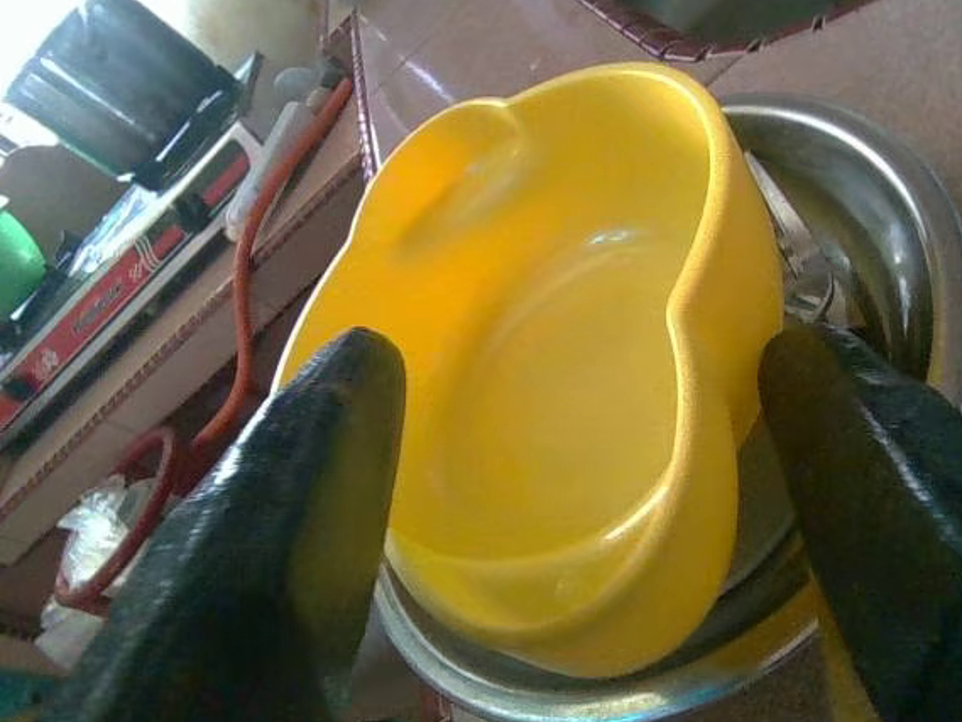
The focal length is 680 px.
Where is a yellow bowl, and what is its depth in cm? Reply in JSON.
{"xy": [560, 342], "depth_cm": 16.7}
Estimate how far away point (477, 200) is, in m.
0.174
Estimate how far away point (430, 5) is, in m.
0.514
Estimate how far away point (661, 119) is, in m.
0.136
